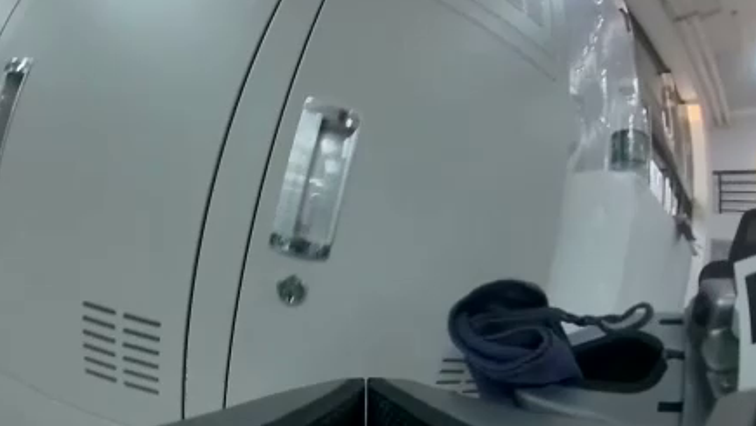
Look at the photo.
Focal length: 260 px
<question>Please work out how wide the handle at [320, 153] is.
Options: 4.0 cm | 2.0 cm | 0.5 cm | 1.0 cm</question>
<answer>4.0 cm</answer>
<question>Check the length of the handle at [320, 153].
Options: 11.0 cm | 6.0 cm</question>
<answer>11.0 cm</answer>
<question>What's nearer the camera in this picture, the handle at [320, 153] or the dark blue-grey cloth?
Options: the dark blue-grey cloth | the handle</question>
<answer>the dark blue-grey cloth</answer>
